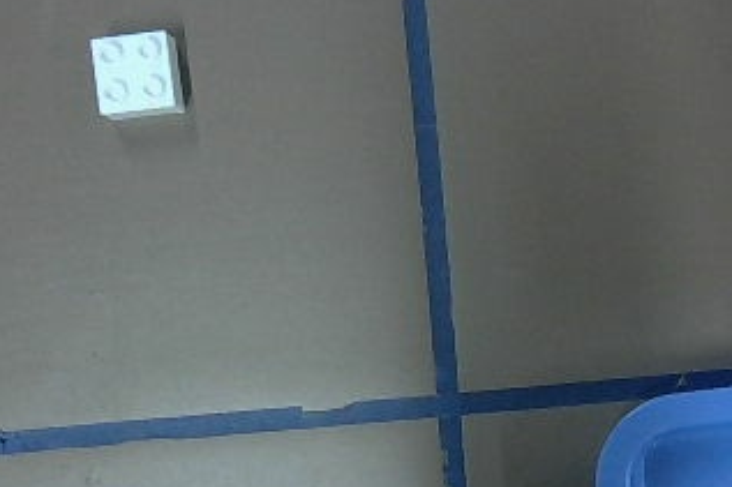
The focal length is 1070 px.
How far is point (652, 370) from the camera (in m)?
0.466
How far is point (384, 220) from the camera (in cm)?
46.5
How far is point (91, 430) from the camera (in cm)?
46.8
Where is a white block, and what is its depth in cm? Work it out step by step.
Position in the image: (135, 65)
Edges: (94, 80), (179, 70)
Size in pixels = √((179 − 94)² + (80 − 70)²) = 86 px
Actual size ≈ 3.5 cm
Distance = focal length × actual size / size in pixels = 1070 × 3.5 / 86 = 43.5 cm
